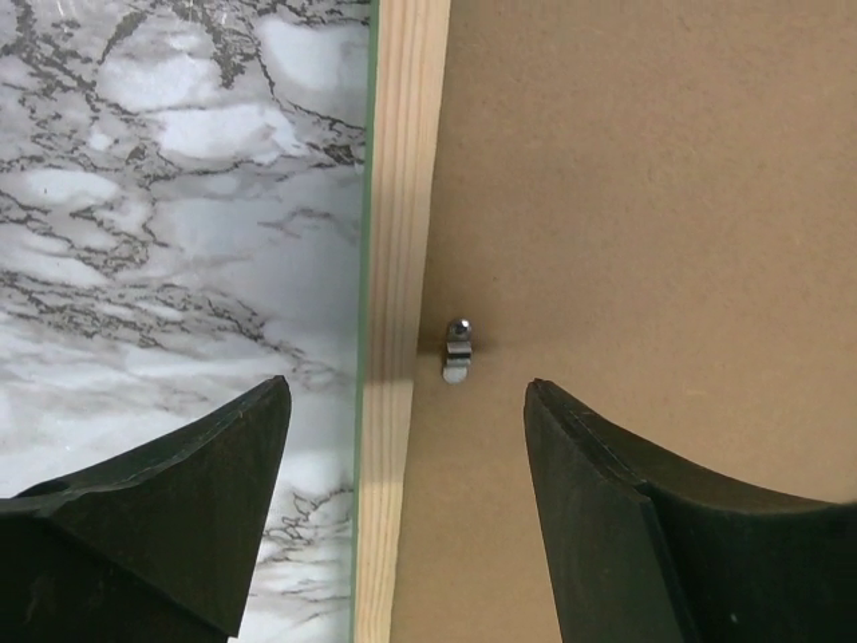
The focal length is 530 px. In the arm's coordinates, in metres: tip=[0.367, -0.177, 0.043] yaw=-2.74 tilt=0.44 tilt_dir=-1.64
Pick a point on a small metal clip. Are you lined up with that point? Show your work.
Small metal clip: at (457, 350)
Where the gripper would land: (403, 375)
Offset right in the picture ≈ 0.019 m
Offset up in the picture ≈ 0.001 m
Picture right, in the arm's axes = (cos(yaw), sin(yaw)) = (cos(-2.74), sin(-2.74)) = (-0.920, -0.391)
Picture up, in the arm's axes = (-sin(yaw), cos(yaw)) = (0.391, -0.920)
Move = offset right × picture right + offset up × picture up = 0.019 × (-0.920, -0.391) + 0.001 × (0.391, -0.920) = (-0.017, -0.008) m
New position = tip + move = (0.367, -0.177) + (-0.017, -0.008) = (0.350, -0.185) m
Distance to move = √((-0.017)² + (-0.008)²) = 0.019 m
Lined up (within 0.02 m)? 0.019 < 0.02, so yes
